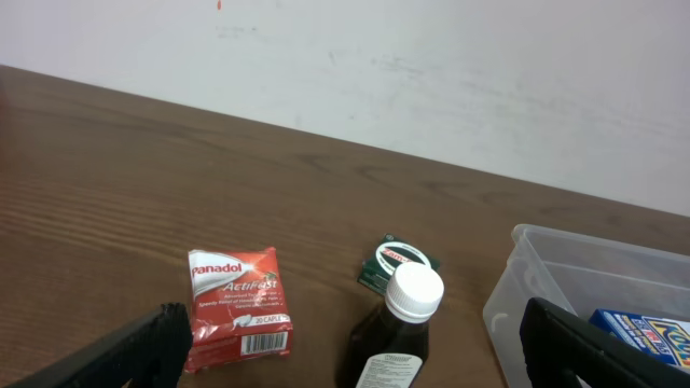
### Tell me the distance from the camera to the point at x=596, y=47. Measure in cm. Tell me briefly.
Depth: 52.7 centimetres.

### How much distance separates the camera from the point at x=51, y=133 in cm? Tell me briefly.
Depth: 43.4 centimetres.

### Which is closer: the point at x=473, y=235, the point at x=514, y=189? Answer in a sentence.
The point at x=473, y=235 is closer.

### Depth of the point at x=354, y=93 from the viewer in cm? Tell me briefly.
Close to 57.1 centimetres.

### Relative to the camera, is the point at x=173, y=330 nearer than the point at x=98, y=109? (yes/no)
Yes.

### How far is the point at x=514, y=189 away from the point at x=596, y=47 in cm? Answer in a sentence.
I'd say 24.5 centimetres.

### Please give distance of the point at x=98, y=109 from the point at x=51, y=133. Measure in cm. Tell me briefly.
9.2 centimetres or so.

